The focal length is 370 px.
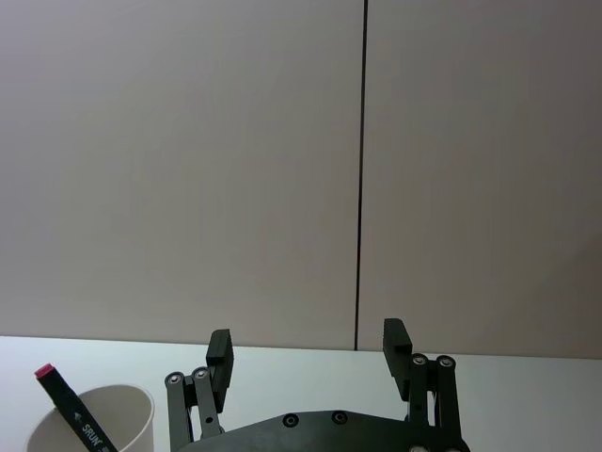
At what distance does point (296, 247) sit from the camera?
0.512 meters

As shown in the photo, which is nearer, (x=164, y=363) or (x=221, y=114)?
(x=221, y=114)

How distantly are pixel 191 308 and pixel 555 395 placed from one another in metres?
0.498

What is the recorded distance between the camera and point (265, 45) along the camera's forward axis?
0.438 meters

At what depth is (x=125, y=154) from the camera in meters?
0.496

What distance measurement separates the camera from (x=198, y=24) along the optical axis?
0.438 meters

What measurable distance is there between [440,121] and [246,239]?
292mm

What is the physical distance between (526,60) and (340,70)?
0.208 metres

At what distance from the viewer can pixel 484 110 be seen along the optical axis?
0.434m

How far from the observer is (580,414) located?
42.7 cm

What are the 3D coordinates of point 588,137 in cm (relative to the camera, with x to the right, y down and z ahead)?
(34.0, -10.4, 43.2)

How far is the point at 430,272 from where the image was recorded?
1.652 ft

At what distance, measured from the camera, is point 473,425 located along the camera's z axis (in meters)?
0.414

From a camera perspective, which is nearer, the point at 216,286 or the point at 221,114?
the point at 221,114

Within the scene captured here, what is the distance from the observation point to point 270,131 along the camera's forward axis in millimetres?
467

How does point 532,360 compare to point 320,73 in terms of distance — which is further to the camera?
point 532,360

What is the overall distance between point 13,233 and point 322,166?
18.55 inches

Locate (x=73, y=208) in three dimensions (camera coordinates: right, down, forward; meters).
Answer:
(-0.323, -0.026, 0.527)

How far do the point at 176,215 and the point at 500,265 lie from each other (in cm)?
44.5

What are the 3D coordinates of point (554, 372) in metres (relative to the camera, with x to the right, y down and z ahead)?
(0.339, 0.194, 0.488)

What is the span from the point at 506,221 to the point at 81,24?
1.922 feet
